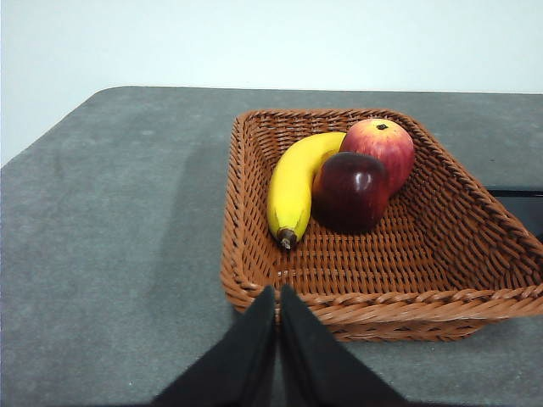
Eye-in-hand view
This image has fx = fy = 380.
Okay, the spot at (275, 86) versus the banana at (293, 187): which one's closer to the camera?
The banana at (293, 187).

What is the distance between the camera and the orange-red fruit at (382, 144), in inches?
13.3in.

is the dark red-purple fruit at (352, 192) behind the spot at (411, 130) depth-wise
No.

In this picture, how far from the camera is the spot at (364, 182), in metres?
0.301m.

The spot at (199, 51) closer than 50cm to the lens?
No.

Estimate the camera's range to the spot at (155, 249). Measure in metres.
0.321m.

